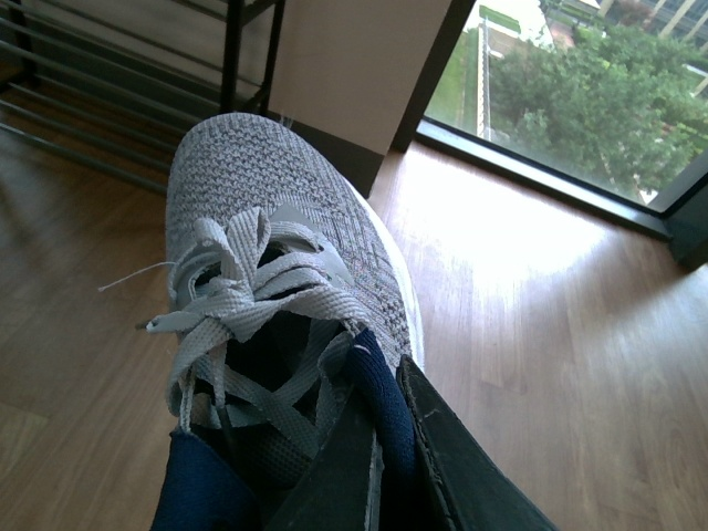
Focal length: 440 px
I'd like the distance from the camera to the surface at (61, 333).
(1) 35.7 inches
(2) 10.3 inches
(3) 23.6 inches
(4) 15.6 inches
(3)
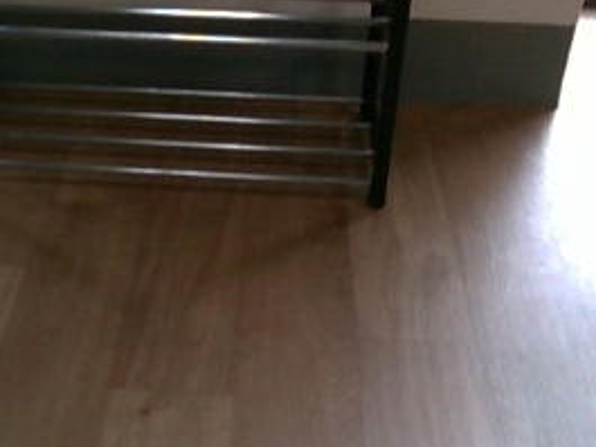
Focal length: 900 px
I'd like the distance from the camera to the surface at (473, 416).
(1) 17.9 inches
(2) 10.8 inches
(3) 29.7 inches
(3)
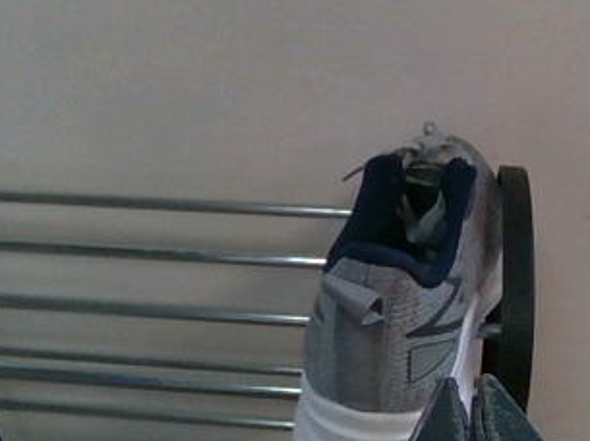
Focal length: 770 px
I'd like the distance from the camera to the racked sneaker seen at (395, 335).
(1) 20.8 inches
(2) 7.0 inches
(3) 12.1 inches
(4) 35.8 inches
(3)
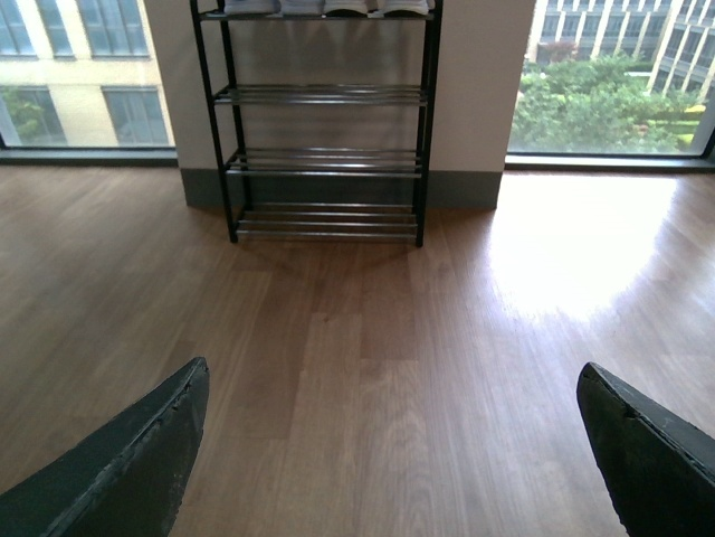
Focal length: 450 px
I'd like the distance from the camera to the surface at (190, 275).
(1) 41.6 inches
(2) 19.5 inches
(1)
